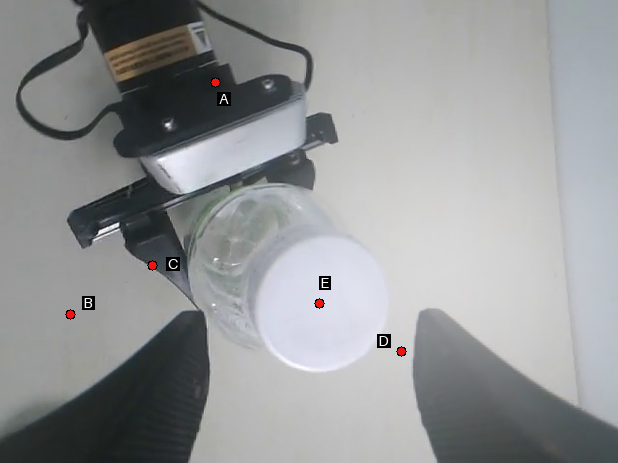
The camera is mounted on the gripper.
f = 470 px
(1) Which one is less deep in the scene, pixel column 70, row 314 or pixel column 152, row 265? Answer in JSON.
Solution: {"result": "pixel column 152, row 265"}
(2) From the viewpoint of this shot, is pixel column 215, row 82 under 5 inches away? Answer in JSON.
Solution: {"result": false}
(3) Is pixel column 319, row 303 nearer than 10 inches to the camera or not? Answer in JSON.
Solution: {"result": true}
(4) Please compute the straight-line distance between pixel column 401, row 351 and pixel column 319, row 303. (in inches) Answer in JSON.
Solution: {"result_in": 11.2}
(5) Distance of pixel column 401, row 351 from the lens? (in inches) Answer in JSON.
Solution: {"result_in": 15.4}
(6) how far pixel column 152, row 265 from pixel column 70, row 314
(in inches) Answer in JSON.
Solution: {"result_in": 3.4}
